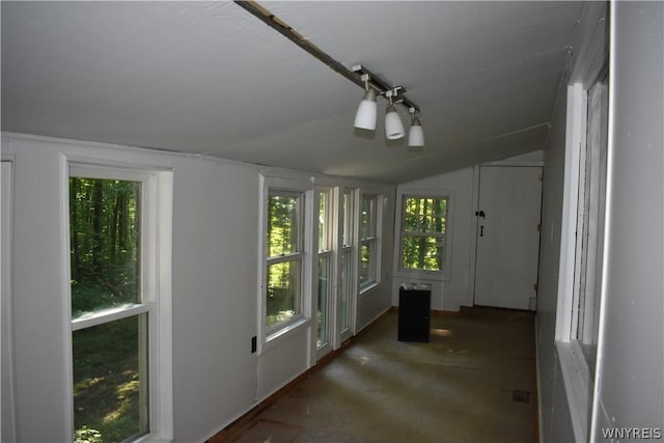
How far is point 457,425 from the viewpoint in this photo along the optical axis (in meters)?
3.73

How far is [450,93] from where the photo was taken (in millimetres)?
2697

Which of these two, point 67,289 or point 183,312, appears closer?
point 67,289

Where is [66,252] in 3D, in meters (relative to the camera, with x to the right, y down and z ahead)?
(-1.18, 0.14, 2.10)

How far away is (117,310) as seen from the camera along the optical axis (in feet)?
8.25

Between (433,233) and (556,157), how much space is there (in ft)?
15.2

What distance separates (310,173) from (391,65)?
2500 millimetres

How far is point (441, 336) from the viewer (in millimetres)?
6203

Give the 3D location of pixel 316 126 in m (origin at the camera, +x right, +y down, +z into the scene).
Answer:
(-0.09, -0.58, 2.85)

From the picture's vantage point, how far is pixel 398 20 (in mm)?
1487

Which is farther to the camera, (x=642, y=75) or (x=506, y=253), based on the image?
(x=506, y=253)

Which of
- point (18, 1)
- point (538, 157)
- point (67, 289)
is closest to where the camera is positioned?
point (18, 1)

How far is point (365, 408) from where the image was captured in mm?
4012

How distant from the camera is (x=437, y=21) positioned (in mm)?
1558

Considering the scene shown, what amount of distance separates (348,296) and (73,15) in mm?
4948

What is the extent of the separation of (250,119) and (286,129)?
41cm

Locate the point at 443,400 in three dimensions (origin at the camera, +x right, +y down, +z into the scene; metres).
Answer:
(0.99, 1.59, 4.19)

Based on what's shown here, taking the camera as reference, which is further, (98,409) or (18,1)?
(98,409)

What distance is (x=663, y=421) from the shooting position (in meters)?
0.63

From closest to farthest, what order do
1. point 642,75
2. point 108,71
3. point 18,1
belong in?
point 642,75 → point 18,1 → point 108,71

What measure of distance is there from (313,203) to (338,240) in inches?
33.4

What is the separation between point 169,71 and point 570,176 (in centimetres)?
167

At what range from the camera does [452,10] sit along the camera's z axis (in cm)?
149
